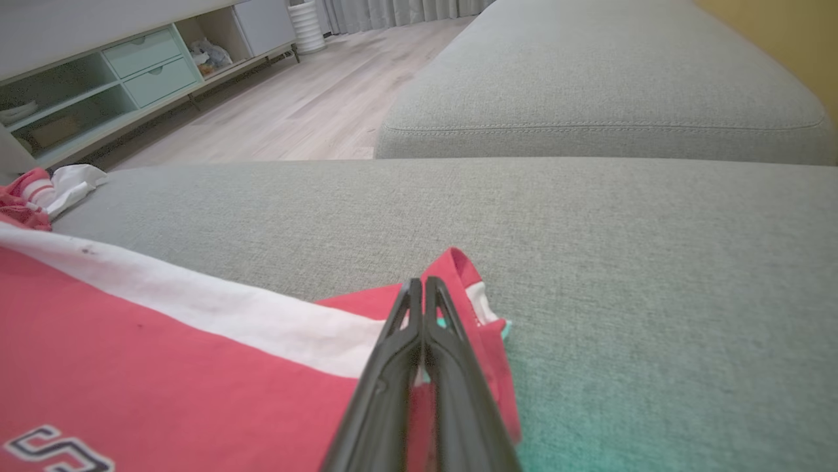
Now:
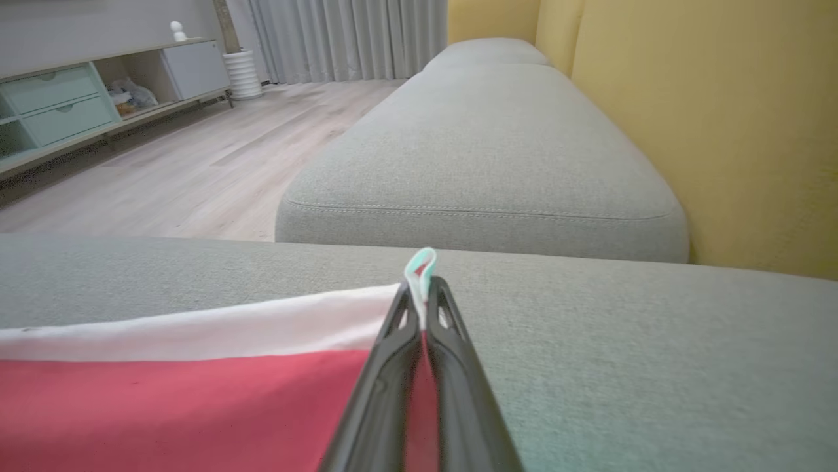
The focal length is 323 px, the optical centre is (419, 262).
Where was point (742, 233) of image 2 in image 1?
out of view
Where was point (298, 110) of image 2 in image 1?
[362, 59]
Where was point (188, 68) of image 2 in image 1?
[257, 24]
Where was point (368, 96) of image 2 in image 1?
[433, 38]
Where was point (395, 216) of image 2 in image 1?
[501, 136]
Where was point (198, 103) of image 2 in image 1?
[267, 60]
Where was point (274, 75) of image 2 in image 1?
[335, 26]
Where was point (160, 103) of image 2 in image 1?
[234, 62]
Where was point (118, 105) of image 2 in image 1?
[199, 65]
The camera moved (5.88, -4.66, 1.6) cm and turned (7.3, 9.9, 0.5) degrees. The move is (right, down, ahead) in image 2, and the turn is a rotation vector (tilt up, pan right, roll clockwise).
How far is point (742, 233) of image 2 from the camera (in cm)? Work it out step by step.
Match in image 1: out of view, so can't triangulate
Depth by eye ~ 33.5 cm
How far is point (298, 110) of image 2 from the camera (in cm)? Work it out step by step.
Match in image 1: (362, 59)
Lens distortion: small
With the camera's turn undone = (362, 59) rotated by (-7.3, -9.9, -0.5) degrees = (307, 106)
Disparity in x = 307 - 298 = 9 px, too small to triangulate
Depth by eye ~ 232.0 cm
